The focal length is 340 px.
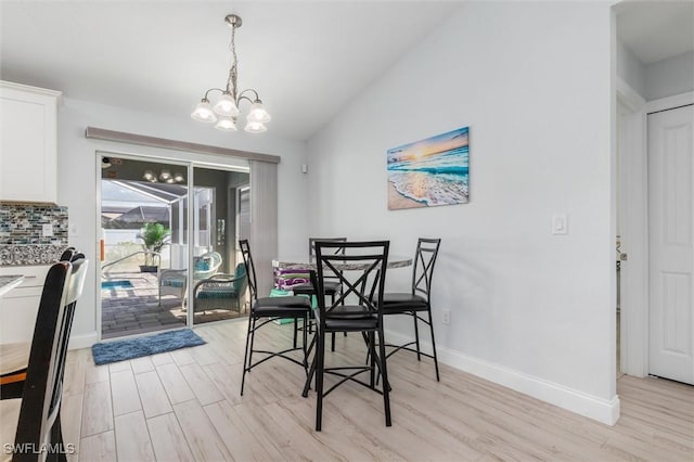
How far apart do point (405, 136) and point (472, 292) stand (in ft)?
5.24

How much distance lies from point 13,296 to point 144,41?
230 cm

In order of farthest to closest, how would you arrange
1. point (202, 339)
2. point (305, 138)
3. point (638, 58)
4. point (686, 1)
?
point (305, 138), point (202, 339), point (638, 58), point (686, 1)

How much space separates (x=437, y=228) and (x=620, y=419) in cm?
172

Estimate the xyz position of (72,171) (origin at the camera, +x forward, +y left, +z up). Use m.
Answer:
(3.31, 2.69, 0.58)

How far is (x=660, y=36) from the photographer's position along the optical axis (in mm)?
2316

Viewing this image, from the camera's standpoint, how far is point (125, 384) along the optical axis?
2.51 metres

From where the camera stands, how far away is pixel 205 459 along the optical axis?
1680mm

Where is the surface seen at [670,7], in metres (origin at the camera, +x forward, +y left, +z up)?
(2.07, -1.98, 1.37)

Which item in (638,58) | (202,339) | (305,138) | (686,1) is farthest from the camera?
(305,138)

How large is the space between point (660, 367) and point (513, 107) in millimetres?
2264

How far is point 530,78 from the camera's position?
2355 millimetres

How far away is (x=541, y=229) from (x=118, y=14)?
11.1ft

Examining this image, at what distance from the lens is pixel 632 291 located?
8.73 feet

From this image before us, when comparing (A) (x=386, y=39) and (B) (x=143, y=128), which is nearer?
(A) (x=386, y=39)

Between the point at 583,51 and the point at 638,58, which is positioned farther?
the point at 638,58

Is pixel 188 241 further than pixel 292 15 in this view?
Yes

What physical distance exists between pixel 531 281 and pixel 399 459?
1451mm

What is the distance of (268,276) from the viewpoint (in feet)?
14.6

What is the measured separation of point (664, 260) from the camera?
8.43 feet

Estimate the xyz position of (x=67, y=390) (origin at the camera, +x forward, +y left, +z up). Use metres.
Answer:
(2.40, 1.98, -1.13)

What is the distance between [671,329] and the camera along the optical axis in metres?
2.55

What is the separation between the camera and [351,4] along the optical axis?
268cm
